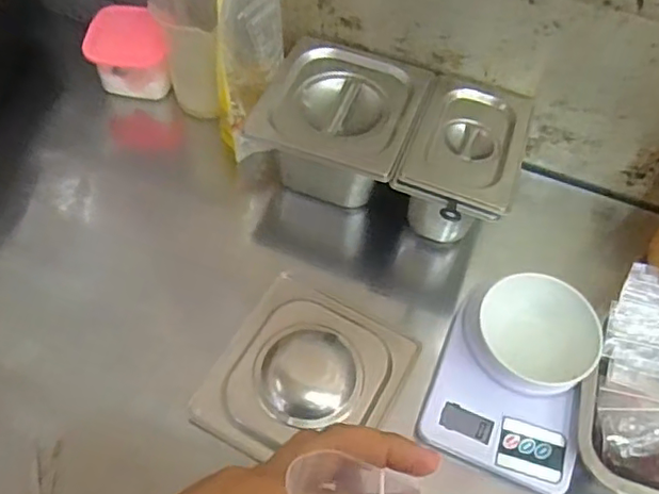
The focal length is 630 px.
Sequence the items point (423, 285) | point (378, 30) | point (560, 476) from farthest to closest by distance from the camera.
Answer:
1. point (423, 285)
2. point (378, 30)
3. point (560, 476)

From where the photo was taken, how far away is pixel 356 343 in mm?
613

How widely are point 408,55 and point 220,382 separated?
0.403m

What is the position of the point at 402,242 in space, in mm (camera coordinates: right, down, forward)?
(84, -6, 726)

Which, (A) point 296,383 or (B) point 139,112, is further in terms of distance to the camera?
(B) point 139,112

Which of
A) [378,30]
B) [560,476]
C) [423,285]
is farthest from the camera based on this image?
[423,285]

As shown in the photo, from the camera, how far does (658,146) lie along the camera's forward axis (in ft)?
2.225

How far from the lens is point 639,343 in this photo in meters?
0.588

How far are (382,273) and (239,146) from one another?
0.742 ft

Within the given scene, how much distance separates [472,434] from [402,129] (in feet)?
1.009

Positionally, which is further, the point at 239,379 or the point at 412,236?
the point at 412,236

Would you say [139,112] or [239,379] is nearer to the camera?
[239,379]

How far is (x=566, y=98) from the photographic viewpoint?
2.204 ft

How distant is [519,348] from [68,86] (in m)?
0.700

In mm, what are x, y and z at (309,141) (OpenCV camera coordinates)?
(-20, -109, 652)

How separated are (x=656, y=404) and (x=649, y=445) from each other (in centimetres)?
3.9

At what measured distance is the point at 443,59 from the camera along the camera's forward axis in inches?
27.18

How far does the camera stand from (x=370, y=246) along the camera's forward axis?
748mm

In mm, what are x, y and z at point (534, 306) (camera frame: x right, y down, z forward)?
(188, 54, 578)

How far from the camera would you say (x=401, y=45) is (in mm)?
692

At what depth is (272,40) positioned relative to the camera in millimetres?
671

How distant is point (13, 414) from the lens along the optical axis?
0.570 metres

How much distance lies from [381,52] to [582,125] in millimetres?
236
